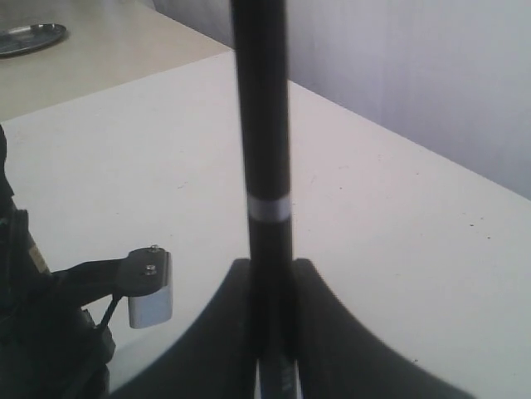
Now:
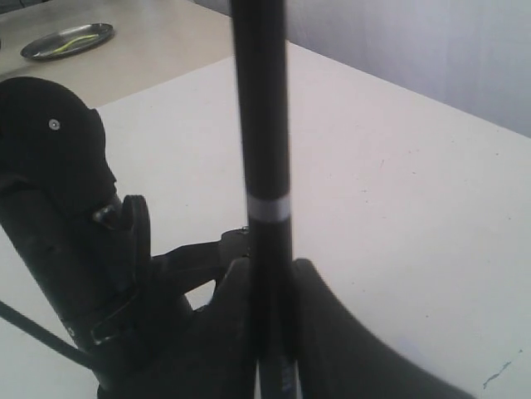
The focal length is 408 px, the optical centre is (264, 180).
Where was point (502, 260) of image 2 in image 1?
[410, 275]
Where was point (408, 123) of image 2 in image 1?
[342, 141]
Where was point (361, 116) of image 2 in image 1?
[299, 132]
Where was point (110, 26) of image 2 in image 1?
[64, 27]
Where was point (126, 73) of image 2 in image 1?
[73, 76]
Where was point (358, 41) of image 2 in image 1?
[307, 59]
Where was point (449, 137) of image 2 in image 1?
[378, 156]
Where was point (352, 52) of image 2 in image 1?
[301, 69]
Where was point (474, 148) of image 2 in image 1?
[399, 167]
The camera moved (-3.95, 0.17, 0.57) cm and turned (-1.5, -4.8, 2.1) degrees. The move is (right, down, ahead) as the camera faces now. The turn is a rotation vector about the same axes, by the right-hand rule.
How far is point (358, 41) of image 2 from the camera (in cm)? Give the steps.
Match in image 1: (307, 59)
Lens distortion: small
Without the rotation = (307, 59) rotated by (1.5, 4.8, -2.1) degrees = (338, 44)
Parallax in x = 338 − 358 = -20 px
Pixels from centre = 338 − 264 = 74 px
Depth = (focal length × move right − pixels from centre × move ahead) ÷ parallax = (408 × (-3.95) − 74 × 0.57) ÷ (-20) = (-1611.6 − 42.18) ÷ (-20) = -1653.78 ÷ (-20) = 82.7 cm
